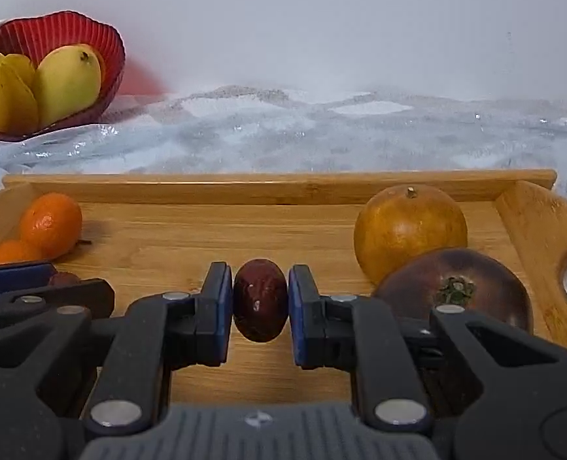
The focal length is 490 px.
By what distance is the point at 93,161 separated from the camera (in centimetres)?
39.2

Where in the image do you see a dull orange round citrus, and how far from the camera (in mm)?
(411,238), 204 mm

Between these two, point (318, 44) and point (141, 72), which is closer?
point (318, 44)

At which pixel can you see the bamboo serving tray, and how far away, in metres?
[538, 226], 0.238 metres

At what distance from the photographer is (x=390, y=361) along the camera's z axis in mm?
76

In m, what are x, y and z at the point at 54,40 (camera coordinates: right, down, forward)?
(-0.294, -0.235, 0.540)

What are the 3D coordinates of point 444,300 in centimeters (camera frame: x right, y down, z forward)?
(5.5, 2.5, 16.0)

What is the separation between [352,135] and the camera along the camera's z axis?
0.416 metres

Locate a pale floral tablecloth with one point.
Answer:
(332,138)

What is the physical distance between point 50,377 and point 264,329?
76 mm

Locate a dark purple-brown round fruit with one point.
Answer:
[456,294]

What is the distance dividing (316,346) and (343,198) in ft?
0.647

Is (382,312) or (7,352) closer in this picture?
(7,352)

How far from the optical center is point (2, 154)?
37.9 centimetres

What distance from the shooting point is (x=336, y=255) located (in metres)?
0.257

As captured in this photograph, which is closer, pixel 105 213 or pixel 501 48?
pixel 105 213

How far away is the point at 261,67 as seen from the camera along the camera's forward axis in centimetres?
60.1

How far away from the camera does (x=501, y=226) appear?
0.864 feet

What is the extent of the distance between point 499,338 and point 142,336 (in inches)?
2.52

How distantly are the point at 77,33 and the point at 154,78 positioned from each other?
0.129 m

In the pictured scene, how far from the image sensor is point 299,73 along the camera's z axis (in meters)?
0.599
